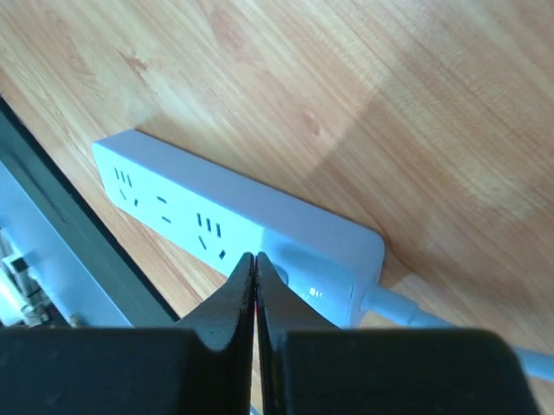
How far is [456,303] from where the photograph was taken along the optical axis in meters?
0.143

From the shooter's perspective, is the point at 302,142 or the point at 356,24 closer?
the point at 356,24

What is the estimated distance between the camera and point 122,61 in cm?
20.5

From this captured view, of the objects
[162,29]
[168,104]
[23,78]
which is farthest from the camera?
[23,78]

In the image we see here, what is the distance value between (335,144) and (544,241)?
7.1cm

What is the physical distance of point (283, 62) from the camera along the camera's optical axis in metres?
0.139

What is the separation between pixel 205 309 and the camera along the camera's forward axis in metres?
0.090

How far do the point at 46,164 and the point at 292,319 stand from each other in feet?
1.289

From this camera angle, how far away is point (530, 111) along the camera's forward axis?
9.9 cm

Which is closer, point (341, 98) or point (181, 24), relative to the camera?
point (341, 98)

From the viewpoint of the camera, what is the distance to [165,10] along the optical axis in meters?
0.165

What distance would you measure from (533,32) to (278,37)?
0.249 feet

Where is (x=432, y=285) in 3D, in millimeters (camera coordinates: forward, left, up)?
(146, -58, -29)

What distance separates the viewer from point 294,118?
149 millimetres

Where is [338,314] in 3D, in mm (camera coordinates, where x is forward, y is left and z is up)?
(144, -23, -40)

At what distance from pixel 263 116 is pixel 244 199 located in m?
0.036

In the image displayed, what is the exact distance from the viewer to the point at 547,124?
0.098 metres

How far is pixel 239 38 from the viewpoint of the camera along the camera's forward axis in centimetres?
14.7

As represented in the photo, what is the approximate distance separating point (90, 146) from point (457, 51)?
265mm

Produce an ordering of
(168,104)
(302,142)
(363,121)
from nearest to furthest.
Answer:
(363,121), (302,142), (168,104)

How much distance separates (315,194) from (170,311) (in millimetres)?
254

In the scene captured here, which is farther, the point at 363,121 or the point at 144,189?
the point at 144,189

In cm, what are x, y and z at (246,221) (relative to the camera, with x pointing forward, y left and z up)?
(15.5, 1.3, -0.6)
